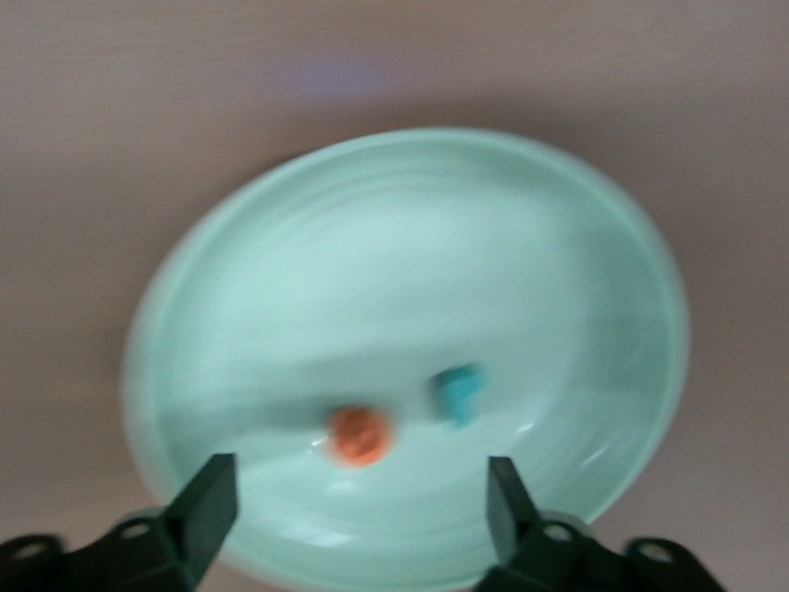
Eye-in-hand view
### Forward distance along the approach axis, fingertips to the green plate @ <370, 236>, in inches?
It's 0.5 inches.

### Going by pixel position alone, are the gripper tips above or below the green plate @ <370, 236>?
The gripper tips appear below the green plate @ <370, 236> in the shot.

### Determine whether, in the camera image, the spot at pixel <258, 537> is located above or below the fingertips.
The spot at pixel <258, 537> appears below the fingertips in the camera image.

